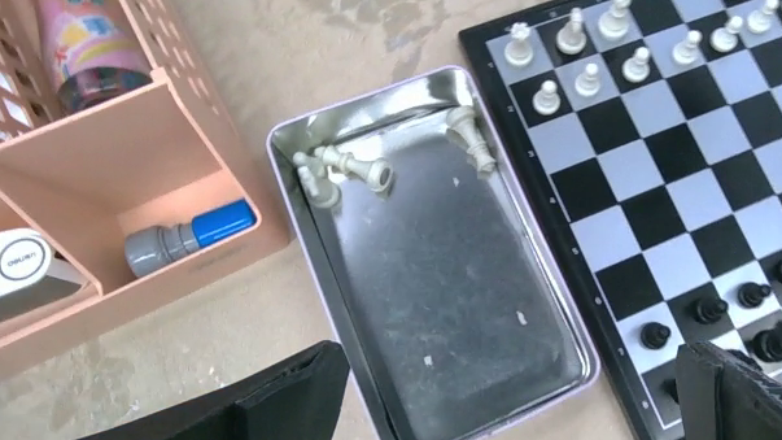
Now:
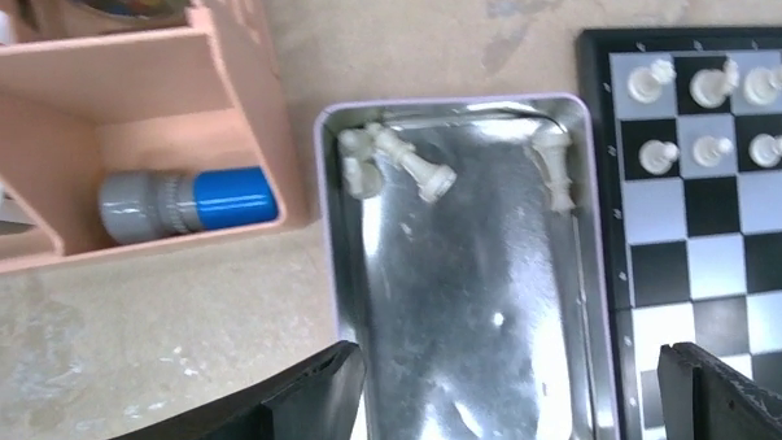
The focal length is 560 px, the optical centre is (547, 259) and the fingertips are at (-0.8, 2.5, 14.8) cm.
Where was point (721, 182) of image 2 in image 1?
[609, 104]
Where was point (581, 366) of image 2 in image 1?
[546, 288]
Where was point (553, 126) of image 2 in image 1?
[458, 108]
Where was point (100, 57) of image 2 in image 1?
[94, 126]
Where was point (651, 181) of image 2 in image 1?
[550, 121]
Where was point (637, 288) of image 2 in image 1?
[568, 206]
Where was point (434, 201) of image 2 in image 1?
[382, 191]
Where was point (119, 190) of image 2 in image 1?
[137, 243]
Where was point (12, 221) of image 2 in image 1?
[63, 279]
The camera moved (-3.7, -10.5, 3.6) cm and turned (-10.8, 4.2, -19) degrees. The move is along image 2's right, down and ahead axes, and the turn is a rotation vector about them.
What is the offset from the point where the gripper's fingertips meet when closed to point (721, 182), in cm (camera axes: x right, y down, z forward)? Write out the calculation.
Match in image 1: (609, 104)
Lens distortion: small
Without the rotation = (609, 104) rotated by (10.8, -4.2, 19) degrees = (639, 11)
Parallax in y = 11 - 182 = -171 px
Pixels from centre = 11 - 259 = -248 px
Depth = (focal length · move down - pixels from centre · move ahead) / parallax = (560 · (-10.5) - (-248) · 3.6) / (-171) = (-5880 - (-892.8)) / (-171) = -4987.2 / (-171) = 29.2 cm
Right of the camera = (x - centre x) · depth / focal length = (721 - 547) · 29.2 / 560 = 9.1 cm
Down from the camera = (y - centre y) · depth / focal length = (182 - 259) · 29.2 / 560 = -4.0 cm
Offset = (right, down, depth) - fingertips = (9.1, -4.0, 29.2) - (-0.8, 2.5, 14.8) = (9.9, -6.5, 14.4) cm
Between the fingers? no
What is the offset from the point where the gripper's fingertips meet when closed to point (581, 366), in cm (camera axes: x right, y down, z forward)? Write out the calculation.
Match in image 1: (546, 288)
Lens distortion: small
Without the rotation = (546, 288) rotated by (10.8, -4.2, 19) degrees = (513, 175)
Parallax in y = 175 - 366 = -191 px
Pixels from centre = 175 - 259 = -84 px
Depth = (focal length · move down - pixels from centre · move ahead) / parallax = (560 · (-10.5) - (-84) · 3.6) / (-191) = (-5880 - (-302.4)) / (-191) = -5577.6 / (-191) = 29.2 cm
Right of the camera = (x - centre x) · depth / focal length = (581 - 547) · 29.2 / 560 = 1.8 cm
Down from the camera = (y - centre y) · depth / focal length = (366 - 259) · 29.2 / 560 = 5.6 cm
Offset = (right, down, depth) - fingertips = (1.8, 5.6, 29.2) - (-0.8, 2.5, 14.8) = (2.6, 3.1, 14.4) cm
Between the fingers? no
